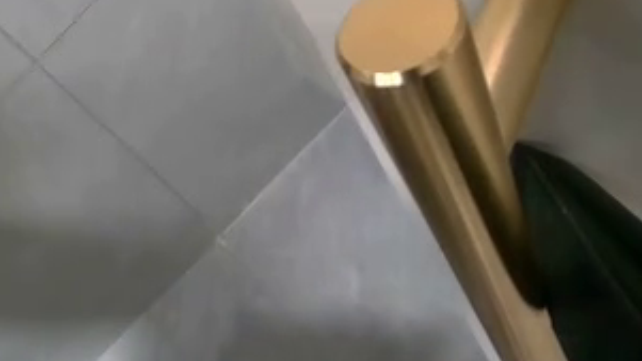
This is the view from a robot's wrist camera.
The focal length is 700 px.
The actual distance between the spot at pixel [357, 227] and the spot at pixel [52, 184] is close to 38.5 cm.
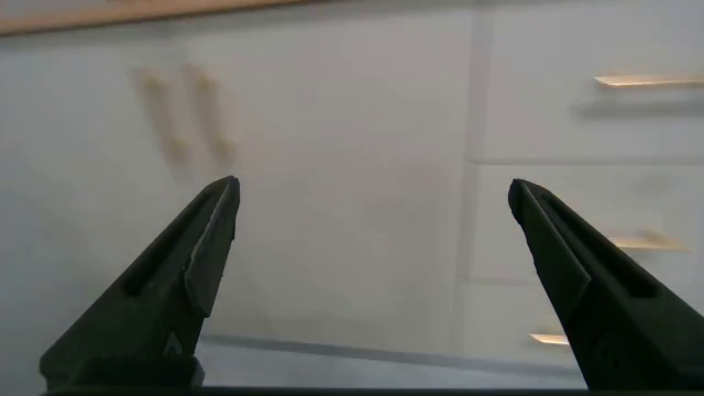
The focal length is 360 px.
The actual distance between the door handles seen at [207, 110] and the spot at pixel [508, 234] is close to 45.2 cm.
